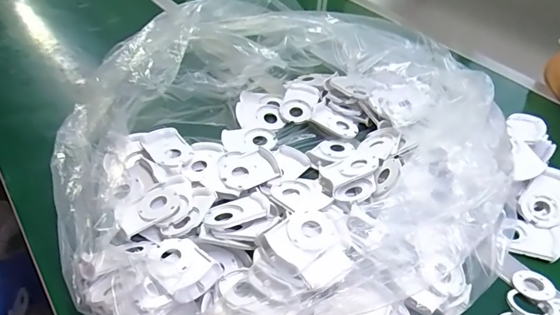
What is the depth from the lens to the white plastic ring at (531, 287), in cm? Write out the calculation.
Opposite edges: (514, 273), (555, 296)
Actual span across the line of sight ≈ 5.6 cm
Span in pixels = √((555 − 514)² + (296 − 273)²) = 47 px
Focal length ≈ 380 px
Distance = focal length × actual span / span in pixels = 380 × 5.6 / 47 = 45.3 cm
